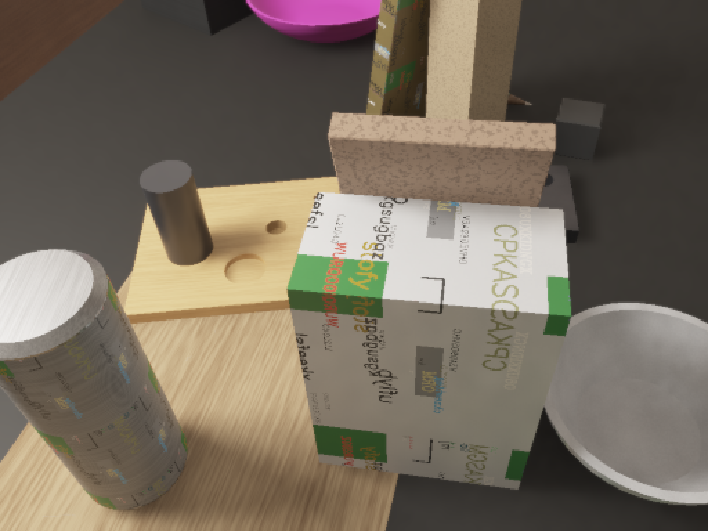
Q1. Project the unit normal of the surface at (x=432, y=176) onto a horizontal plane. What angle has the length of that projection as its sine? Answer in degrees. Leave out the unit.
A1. 73

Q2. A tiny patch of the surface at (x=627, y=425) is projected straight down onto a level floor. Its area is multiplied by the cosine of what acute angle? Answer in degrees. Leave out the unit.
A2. 0

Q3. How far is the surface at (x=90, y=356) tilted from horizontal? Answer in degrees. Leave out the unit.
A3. 90

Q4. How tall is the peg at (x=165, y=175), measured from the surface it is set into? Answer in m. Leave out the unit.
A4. 0.06

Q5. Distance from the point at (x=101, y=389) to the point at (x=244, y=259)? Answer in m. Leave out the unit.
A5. 0.19

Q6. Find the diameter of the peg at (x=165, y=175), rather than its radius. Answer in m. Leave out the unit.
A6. 0.03

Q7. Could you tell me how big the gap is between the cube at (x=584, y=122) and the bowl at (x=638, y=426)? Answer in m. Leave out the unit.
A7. 0.17

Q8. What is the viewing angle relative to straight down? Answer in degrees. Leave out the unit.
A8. 44

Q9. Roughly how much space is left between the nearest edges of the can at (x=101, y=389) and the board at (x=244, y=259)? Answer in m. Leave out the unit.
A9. 0.07

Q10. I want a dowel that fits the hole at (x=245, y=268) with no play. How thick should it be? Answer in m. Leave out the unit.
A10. 0.03

